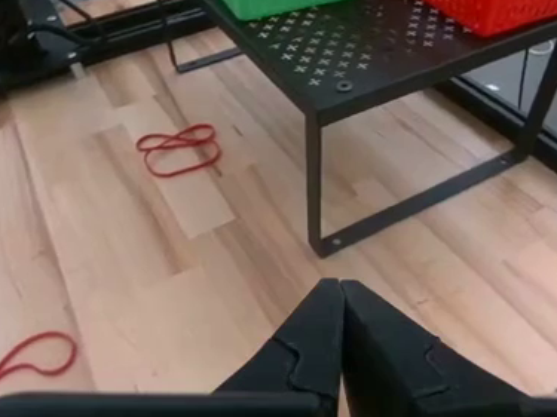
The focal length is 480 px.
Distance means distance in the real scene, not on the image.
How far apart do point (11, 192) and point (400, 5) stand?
0.352m

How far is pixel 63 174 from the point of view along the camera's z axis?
437 mm

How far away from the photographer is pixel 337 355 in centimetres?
7.0

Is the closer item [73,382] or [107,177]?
[73,382]

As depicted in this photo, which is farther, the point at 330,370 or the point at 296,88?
the point at 296,88

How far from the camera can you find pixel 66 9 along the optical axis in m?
0.636

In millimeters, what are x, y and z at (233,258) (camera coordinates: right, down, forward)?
(-33, 38, 359)

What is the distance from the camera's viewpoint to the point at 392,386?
65mm

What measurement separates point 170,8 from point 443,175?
412 mm

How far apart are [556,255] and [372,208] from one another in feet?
0.455

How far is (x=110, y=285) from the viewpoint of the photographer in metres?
0.350

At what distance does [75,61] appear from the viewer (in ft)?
1.754

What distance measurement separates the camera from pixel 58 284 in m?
0.354

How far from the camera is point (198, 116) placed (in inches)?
19.03

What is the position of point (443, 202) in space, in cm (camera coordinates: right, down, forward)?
(13.3, -0.5, 38.3)

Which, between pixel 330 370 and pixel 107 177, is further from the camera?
pixel 107 177

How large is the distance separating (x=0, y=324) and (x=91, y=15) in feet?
1.486

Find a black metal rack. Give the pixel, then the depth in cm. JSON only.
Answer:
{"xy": [424, 34], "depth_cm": 29.5}
